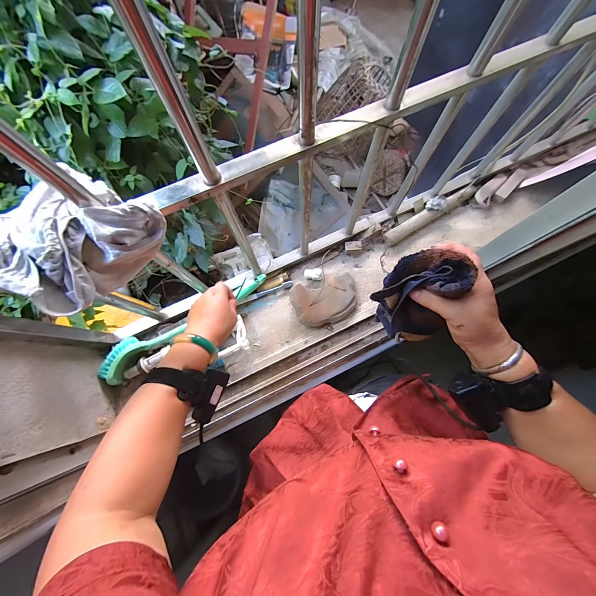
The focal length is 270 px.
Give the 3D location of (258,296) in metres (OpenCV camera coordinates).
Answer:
(-0.091, -0.003, 0.618)

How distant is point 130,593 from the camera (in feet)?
0.553

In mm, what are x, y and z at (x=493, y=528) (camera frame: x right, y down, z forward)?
(125, 148, 173)

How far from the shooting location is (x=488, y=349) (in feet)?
0.987

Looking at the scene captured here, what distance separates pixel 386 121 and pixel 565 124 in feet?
2.179

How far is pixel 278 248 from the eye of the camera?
212.5cm

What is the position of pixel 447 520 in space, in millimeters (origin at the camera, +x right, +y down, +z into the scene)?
(101, 151, 183)

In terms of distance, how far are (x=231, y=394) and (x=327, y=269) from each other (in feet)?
1.134

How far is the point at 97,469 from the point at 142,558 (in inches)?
3.40

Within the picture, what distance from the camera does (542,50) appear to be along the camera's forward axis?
356mm

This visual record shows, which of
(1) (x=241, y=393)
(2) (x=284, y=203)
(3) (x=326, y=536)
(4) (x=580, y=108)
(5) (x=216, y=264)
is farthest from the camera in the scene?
(2) (x=284, y=203)

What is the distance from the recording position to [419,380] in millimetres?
438

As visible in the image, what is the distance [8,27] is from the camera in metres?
0.597

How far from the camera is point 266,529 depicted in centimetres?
17.2

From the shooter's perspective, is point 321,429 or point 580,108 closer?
point 321,429

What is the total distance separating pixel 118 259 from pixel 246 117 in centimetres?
209.6

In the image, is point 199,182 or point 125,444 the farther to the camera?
point 199,182

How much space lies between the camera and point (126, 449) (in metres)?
0.250

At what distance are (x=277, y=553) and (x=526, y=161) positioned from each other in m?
0.975

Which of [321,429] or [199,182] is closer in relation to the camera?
[199,182]

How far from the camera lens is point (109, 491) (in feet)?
0.751

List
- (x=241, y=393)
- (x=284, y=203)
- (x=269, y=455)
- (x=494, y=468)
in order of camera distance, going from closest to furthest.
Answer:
(x=494, y=468)
(x=269, y=455)
(x=241, y=393)
(x=284, y=203)
